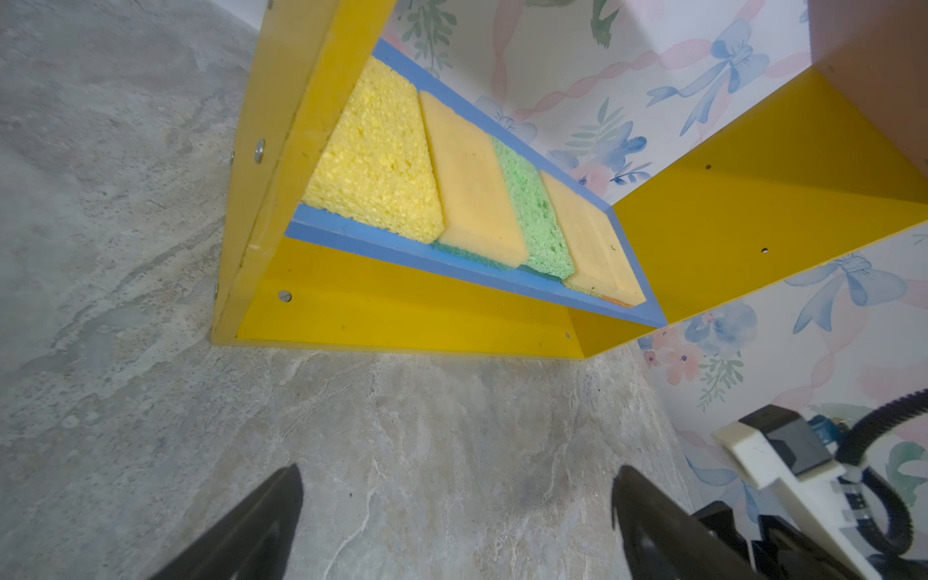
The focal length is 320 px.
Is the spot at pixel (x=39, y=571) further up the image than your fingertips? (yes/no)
No.
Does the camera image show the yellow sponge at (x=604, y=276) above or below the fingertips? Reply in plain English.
The yellow sponge at (x=604, y=276) appears above the fingertips in the camera image.
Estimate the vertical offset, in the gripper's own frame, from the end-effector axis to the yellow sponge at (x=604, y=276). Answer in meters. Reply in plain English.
In the gripper's own frame, the vertical correction needed to align with the yellow sponge at (x=604, y=276) is 0.032 m down.
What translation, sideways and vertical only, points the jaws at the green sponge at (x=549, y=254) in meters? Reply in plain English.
In its own frame, the gripper should go toward the green sponge at (x=549, y=254) by 0.074 m to the right and 0.004 m up.
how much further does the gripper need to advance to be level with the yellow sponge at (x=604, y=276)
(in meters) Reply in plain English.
The gripper's remaining advance to be level with the yellow sponge at (x=604, y=276) is 0.218 m.
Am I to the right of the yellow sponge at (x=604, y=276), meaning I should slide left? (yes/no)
no
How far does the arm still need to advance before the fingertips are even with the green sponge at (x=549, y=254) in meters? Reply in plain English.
In the gripper's forward direction, the gap from the tips to the green sponge at (x=549, y=254) measures 0.174 m.
